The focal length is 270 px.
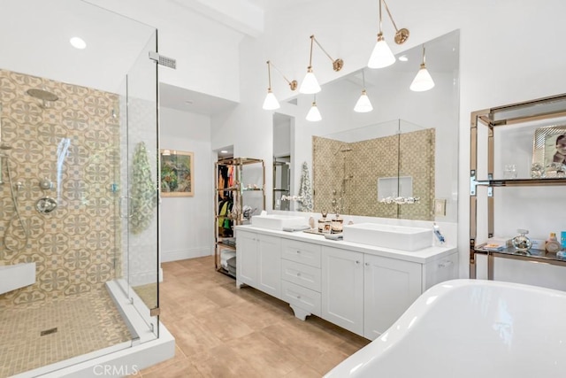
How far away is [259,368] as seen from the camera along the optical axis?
6.23ft

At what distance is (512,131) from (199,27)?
413 cm

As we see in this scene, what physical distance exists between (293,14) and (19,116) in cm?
327

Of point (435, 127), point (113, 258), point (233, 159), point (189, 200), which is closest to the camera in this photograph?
point (435, 127)

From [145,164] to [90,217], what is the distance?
112 centimetres

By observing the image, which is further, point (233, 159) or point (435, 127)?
point (233, 159)

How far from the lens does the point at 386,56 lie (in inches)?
85.9

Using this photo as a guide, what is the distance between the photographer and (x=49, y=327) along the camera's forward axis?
220 cm

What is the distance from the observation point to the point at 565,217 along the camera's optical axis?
1.64m

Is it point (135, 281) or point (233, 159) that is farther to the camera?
point (233, 159)

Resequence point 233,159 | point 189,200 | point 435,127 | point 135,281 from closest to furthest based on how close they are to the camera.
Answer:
1. point 435,127
2. point 135,281
3. point 233,159
4. point 189,200

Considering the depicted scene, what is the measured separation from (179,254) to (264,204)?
2055 millimetres

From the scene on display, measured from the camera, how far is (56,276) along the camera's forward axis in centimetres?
296

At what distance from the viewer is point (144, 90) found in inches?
107

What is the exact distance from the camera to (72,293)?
9.84ft

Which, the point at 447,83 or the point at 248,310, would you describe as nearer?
the point at 447,83

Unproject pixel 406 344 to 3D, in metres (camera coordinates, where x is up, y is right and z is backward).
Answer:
(-0.69, 0.55, -1.20)

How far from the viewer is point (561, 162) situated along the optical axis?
1.58 m

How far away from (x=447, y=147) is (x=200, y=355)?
8.28 feet

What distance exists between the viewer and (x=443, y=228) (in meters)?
2.17

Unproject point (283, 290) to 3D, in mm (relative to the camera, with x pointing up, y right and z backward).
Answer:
(-1064, 5, -2822)

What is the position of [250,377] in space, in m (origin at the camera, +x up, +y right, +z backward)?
(-1.26, -0.22, -1.81)

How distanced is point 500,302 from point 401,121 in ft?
5.09
